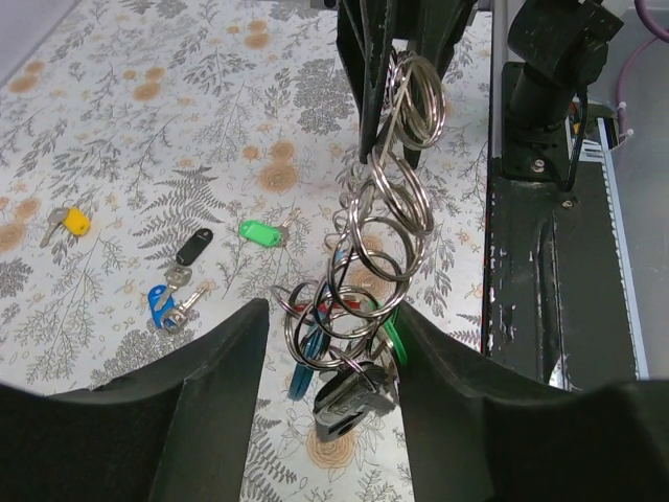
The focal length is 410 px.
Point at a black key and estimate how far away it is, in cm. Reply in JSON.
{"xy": [191, 250], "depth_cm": 42.4}
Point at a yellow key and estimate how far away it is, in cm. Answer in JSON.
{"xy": [75, 222], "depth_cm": 45.1}
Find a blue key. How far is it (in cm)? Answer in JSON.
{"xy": [157, 292], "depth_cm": 40.4}
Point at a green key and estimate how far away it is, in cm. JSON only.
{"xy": [254, 230], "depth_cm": 43.2}
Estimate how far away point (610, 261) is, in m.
0.39
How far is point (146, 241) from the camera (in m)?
0.44
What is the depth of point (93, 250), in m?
0.44
